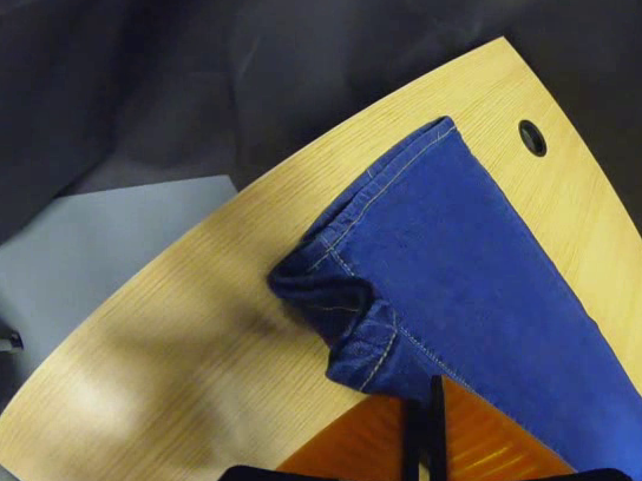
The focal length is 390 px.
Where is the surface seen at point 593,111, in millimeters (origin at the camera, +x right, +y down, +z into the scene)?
(409, -232, 440)

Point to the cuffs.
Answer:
[364, 342]

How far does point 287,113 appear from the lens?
751 millimetres

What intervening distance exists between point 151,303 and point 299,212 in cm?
12.0

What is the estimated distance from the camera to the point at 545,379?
306 millimetres

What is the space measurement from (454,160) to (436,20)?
358mm

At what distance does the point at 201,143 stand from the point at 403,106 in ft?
2.178

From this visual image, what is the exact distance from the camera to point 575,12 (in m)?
0.335

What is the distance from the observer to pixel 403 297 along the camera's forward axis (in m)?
0.269

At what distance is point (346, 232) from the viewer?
0.266 m

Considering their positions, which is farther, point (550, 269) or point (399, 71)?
point (399, 71)

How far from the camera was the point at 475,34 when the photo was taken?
487 mm

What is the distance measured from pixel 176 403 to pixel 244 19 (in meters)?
0.632

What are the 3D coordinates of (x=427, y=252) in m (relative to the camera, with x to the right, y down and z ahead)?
(0.084, 0.012, 0.291)

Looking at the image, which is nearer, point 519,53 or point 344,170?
point 344,170

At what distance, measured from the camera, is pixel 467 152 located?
34.5cm

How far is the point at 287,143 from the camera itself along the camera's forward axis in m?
0.841
